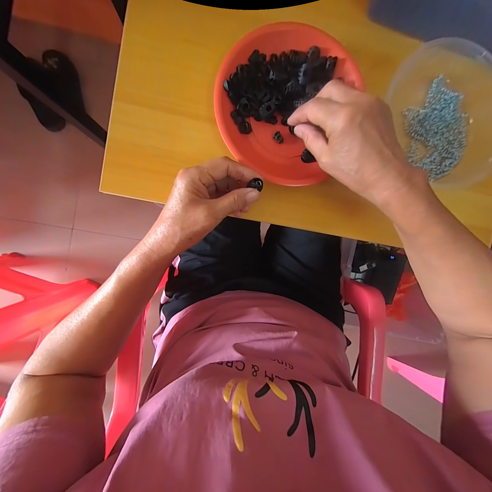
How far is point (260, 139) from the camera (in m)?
0.259
